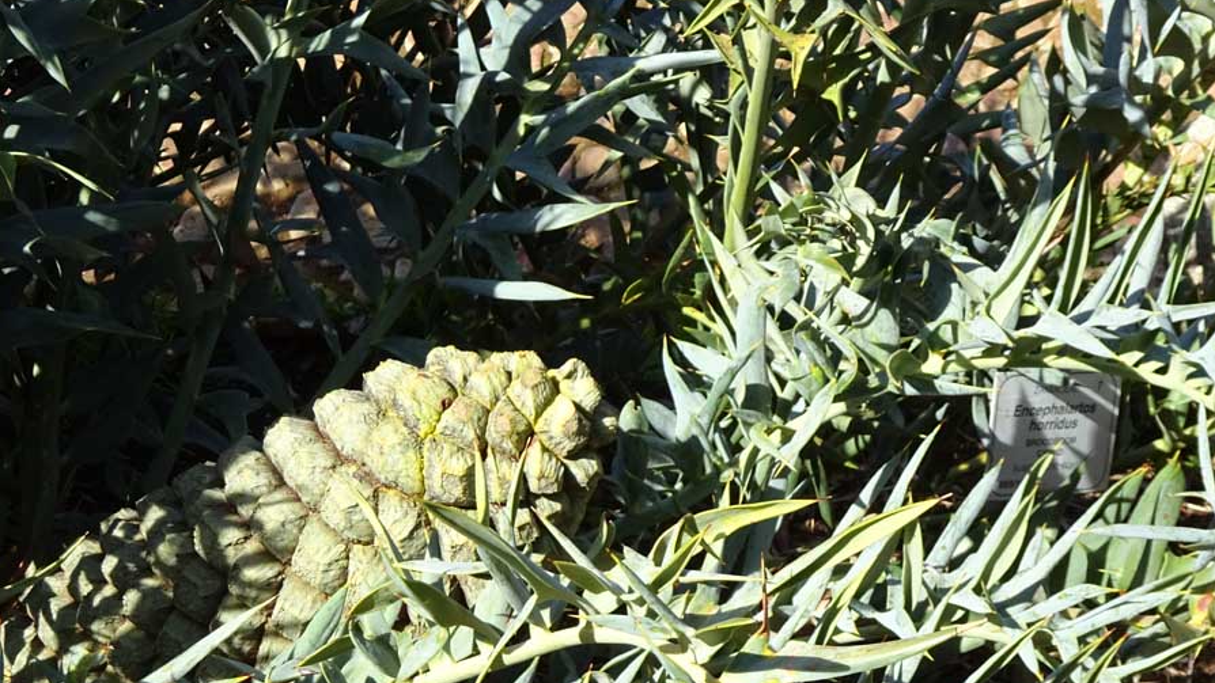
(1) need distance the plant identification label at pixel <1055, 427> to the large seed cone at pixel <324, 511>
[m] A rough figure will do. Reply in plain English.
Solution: About 0.6 metres, straight-line.
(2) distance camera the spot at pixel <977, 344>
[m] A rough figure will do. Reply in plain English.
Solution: Estimated at 1.4 metres.
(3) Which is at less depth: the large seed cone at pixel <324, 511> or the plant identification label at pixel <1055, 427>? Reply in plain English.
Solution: That would be the large seed cone.
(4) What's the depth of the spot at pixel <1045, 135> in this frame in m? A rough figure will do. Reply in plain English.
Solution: Looks like 1.6 metres.
